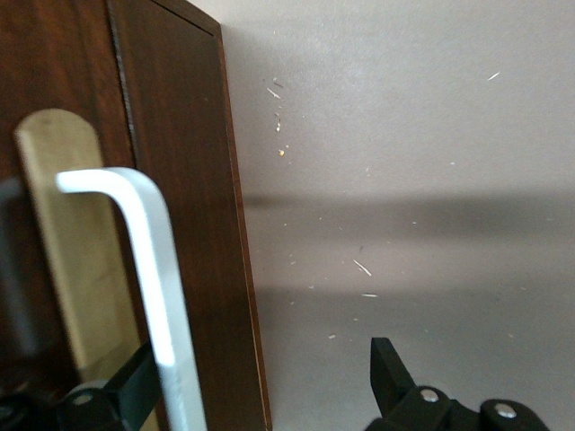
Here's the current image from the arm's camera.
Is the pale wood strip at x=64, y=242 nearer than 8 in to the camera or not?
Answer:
yes
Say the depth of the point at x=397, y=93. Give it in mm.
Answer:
227 mm or so.
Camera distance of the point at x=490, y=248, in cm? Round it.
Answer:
Depth: 23 cm.
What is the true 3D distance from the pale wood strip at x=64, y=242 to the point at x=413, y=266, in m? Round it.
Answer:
~0.21 m
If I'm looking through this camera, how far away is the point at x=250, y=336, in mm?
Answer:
281 mm, roughly.
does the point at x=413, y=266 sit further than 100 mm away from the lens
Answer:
yes
